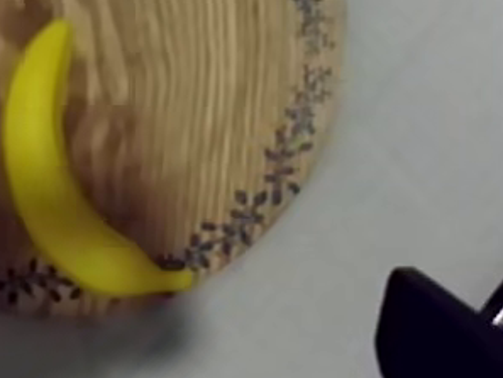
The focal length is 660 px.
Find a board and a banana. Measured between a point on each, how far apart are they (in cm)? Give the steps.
Board: at (148, 7), depth ≈ 35.9 cm
Banana: at (56, 175), depth ≈ 33.7 cm
Gap in the image plane ≈ 10.2 cm
Depth gap = 35.9 − 33.7 = 2.2 cm
Straight-line distance = √(gap in the image plane² + depth gap²) = √(10.2² + 2.2²) = 10.4 cm
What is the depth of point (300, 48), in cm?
35.5
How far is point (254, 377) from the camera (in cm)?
35.9
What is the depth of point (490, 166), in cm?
36.6
